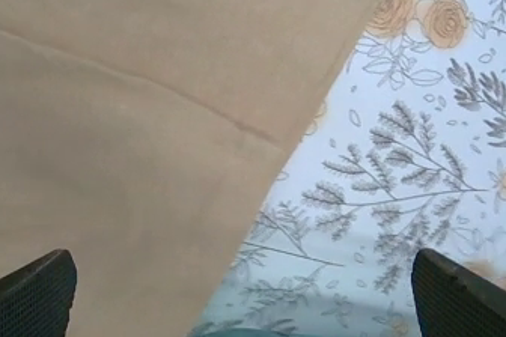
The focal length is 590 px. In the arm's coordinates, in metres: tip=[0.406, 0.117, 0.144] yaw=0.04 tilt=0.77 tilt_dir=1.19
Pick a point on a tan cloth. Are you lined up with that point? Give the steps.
Tan cloth: at (51, 33)
Spot straight below the gripper: (140, 179)
Error right in the image: about -0.034 m
Error up in the image: about 0.064 m
Image right, in the arm's axes = (cos(yaw), sin(yaw)) = (cos(0.04), sin(0.04)) = (0.999, 0.040)
Image up, in the arm's axes = (-sin(yaw), cos(yaw)) = (-0.040, 0.999)
Move = error right * image right + error up * image up = -0.034 * (0.999, 0.040) + 0.064 * (-0.040, 0.999) = (-0.037, 0.063) m
Goal = tip + move = (0.406, 0.117) + (-0.037, 0.063) = (0.369, 0.180) m
Distance to move = sqrt((-0.037)^2 + 0.063^2) = 0.073 m
Lined up (within 0.02 m)? 0.073 >= 0.02, so no
